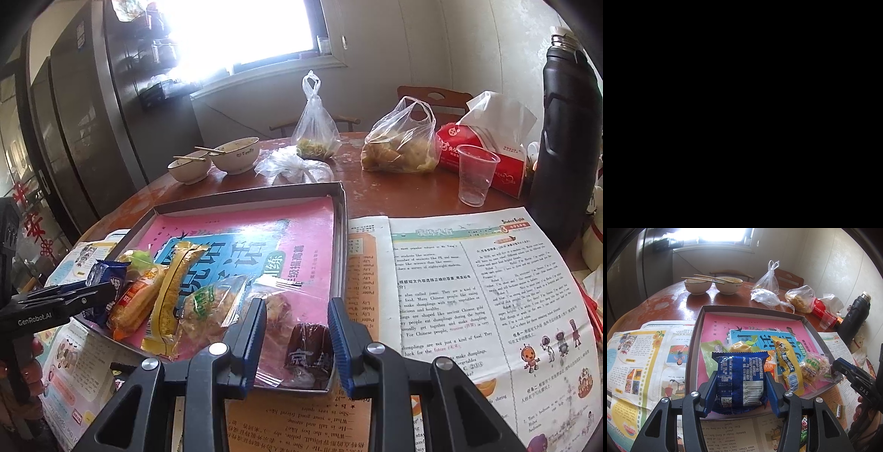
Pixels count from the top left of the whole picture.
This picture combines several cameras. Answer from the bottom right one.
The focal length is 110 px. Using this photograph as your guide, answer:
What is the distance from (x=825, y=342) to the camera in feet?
0.995

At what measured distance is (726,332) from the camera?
22.1 centimetres

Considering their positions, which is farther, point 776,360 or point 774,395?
point 776,360

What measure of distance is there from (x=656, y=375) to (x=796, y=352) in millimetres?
290

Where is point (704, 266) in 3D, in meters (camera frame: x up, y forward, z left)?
(0.888, 0.885, 0.436)

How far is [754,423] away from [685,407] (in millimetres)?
111

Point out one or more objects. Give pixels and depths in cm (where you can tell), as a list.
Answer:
- blue foil snack packet [740, 376]: 10.7 cm
- pink booklet [717, 324]: 22.8 cm
- yellow wrapper [788, 362]: 16.0 cm
- clear-wrapped cake [812, 367]
- grey shallow box [693, 348]: 15.5 cm

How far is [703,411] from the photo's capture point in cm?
6.2

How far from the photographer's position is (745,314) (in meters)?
0.263

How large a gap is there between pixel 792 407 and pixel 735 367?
0.068 metres

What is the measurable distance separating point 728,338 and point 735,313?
0.081 m

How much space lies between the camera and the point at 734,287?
1.155 ft

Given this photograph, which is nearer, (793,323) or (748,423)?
(748,423)

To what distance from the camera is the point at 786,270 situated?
105.6 centimetres

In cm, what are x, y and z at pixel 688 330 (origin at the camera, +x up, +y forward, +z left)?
(3.5, 21.8, 12.4)

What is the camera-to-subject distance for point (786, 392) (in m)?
0.077

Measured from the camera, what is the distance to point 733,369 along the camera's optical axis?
108 millimetres

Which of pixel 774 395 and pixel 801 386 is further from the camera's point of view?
pixel 801 386
